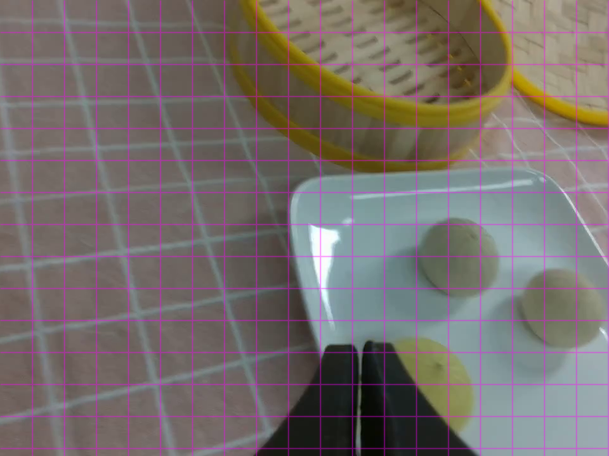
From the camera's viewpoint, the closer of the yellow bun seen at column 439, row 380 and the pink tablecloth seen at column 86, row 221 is the yellow bun.
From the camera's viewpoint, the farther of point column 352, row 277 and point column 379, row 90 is point column 379, row 90.
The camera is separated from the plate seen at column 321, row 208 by 38 cm.
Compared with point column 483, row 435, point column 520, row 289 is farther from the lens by 7 cm.
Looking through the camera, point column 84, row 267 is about 33 cm away.
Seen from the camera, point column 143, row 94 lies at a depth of 42 cm.
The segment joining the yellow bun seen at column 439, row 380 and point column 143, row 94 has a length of 28 cm.
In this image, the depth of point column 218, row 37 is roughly 47 cm.
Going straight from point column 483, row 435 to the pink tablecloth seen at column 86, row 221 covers 26 cm.
